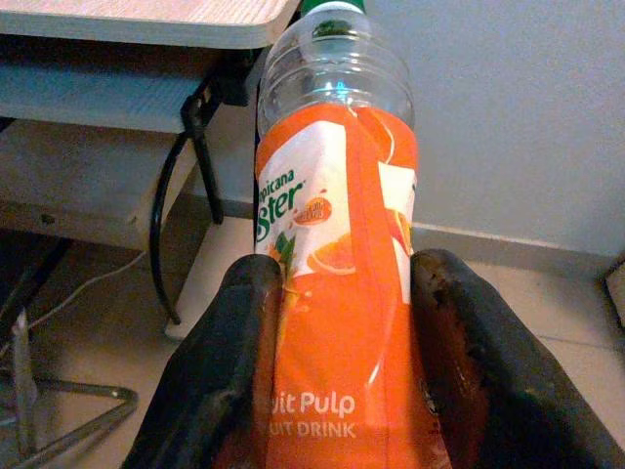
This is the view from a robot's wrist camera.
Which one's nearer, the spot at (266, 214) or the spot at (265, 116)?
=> the spot at (266, 214)
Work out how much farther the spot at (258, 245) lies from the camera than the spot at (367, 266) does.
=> about 2.7 centimeters
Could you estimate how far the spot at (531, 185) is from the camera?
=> about 76.8 centimeters
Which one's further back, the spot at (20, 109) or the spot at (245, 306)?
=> the spot at (20, 109)
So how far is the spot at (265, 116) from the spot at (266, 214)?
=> about 4.3 centimeters
